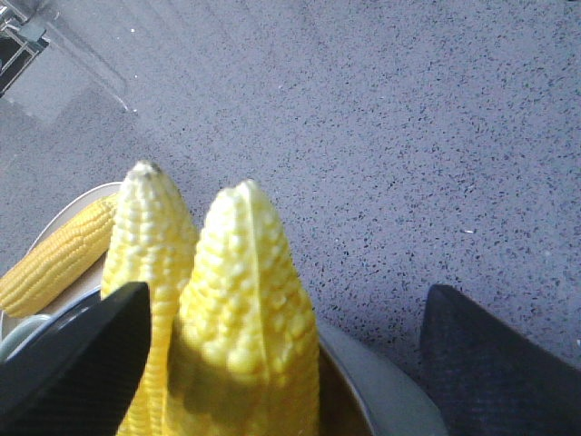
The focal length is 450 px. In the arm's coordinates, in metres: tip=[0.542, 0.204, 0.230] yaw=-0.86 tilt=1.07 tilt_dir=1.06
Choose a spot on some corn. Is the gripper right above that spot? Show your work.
Corn: at (65, 254)
Where the gripper would land: (291, 316)
Gap right in the picture ≈ -0.308 m
Gap up in the picture ≈ 0.151 m
Picture right, in the arm's axes = (cos(yaw), sin(yaw)) = (cos(-0.86), sin(-0.86)) = (0.652, -0.758)
Picture up, in the arm's axes = (-sin(yaw), cos(yaw)) = (0.758, 0.652)
Move = gap right * picture right + gap up * picture up = -0.308 * (0.652, -0.758) + 0.151 * (0.758, 0.652) = (-0.086, 0.332) m
New position = tip + move = (0.542, 0.204) + (-0.086, 0.332) = (0.456, 0.536) m
Length of the move = sqrt((-0.086)^2 + 0.332^2) = 0.343 m
Lined up (within 0.02 m)? 0.343 >= 0.02, so no
